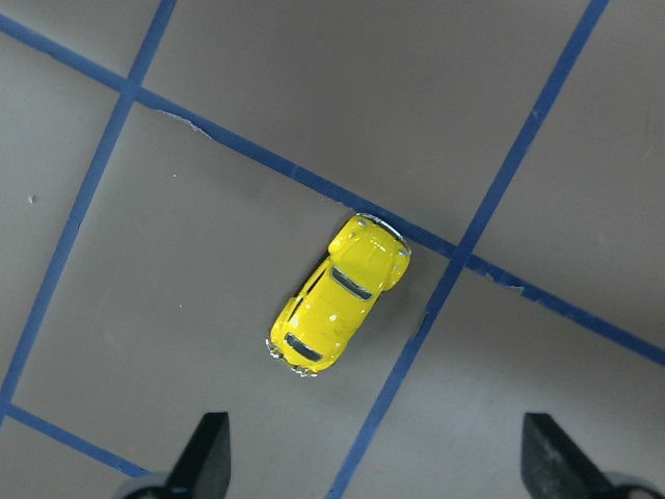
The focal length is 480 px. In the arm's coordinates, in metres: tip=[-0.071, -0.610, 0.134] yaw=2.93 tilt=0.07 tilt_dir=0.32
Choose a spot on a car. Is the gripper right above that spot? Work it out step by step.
Car: at (366, 260)
Going straight down, the gripper lands at: (369, 316)
Error right in the picture ~ -0.002 m
Error up in the picture ~ 0.037 m
Picture right, in the arm's axes = (cos(yaw), sin(yaw)) = (cos(2.93), sin(2.93)) = (-0.978, 0.210)
Picture up, in the arm's axes = (-sin(yaw), cos(yaw)) = (-0.210, -0.978)
Move = error right * picture right + error up * picture up = -0.002 * (-0.978, 0.210) + 0.037 * (-0.210, -0.978) = (-0.006, -0.037) m
New position = tip + move = (-0.071, -0.610) + (-0.006, -0.037) = (-0.077, -0.647) m
Distance to move = sqrt((-0.006)**2 + (-0.037)**2) = 0.037 m
Lined up (within 0.02 m)? 0.037 >= 0.02, so no
